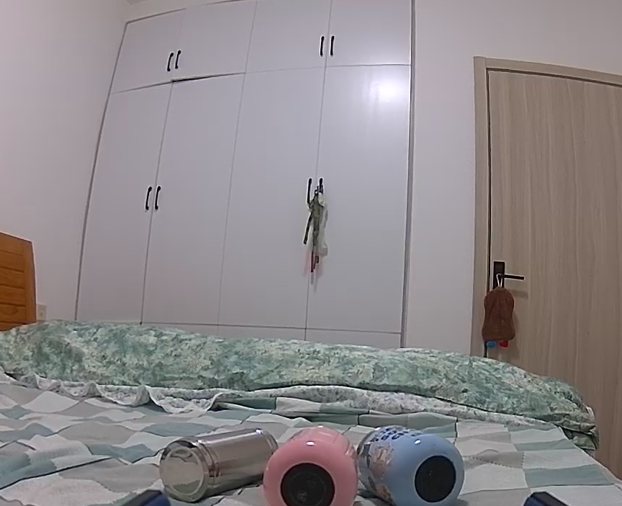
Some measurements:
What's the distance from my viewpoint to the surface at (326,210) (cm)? 253.9 cm.
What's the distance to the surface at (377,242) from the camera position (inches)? 96.7 in.
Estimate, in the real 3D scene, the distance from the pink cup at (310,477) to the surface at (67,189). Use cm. 267.4 cm.
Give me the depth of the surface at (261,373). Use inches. 47.6 in.
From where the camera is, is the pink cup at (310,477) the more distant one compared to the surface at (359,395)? No.
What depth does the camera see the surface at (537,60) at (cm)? 249.4 cm.
